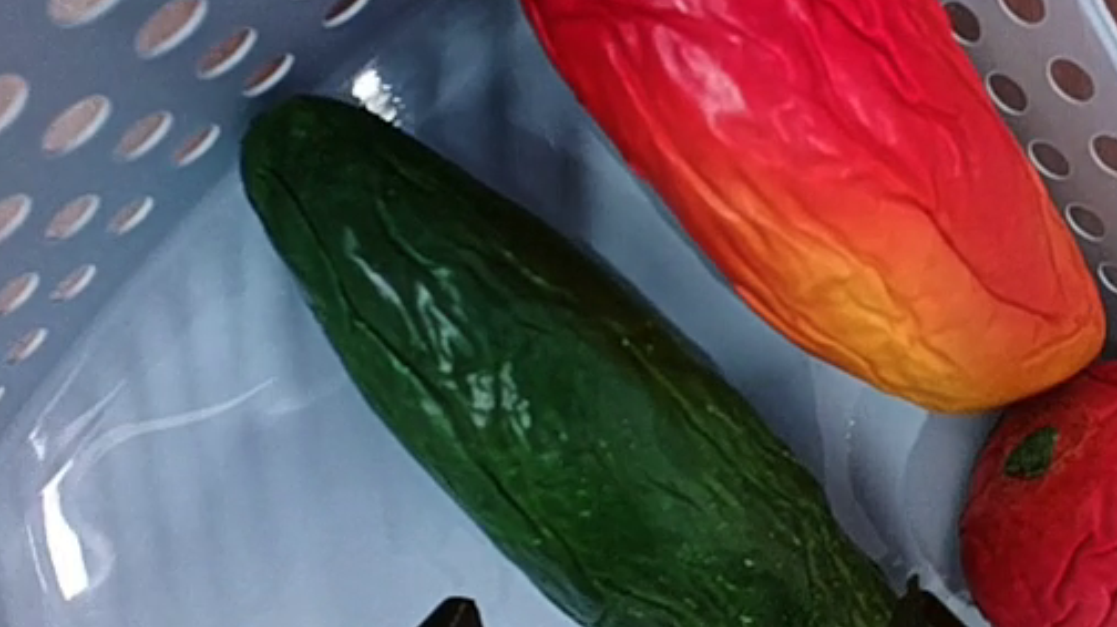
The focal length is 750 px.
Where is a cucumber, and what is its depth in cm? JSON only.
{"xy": [557, 406], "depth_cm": 9.0}
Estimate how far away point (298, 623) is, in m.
0.118
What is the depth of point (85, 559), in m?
0.107
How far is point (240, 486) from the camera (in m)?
0.114
